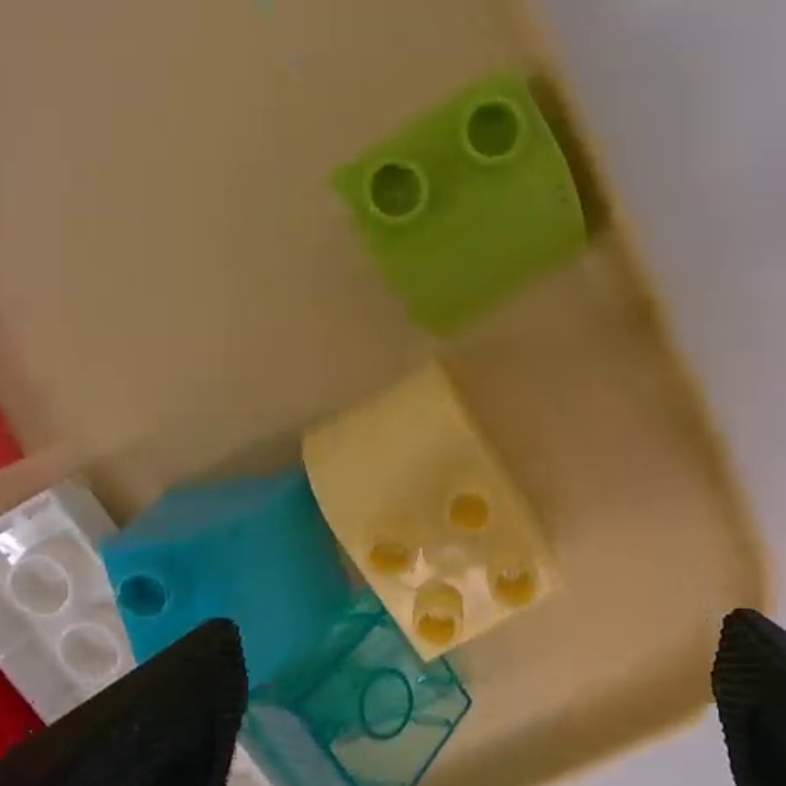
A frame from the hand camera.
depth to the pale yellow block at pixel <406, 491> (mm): 122
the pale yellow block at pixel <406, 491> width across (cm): 3.3
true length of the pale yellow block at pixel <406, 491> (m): 0.050
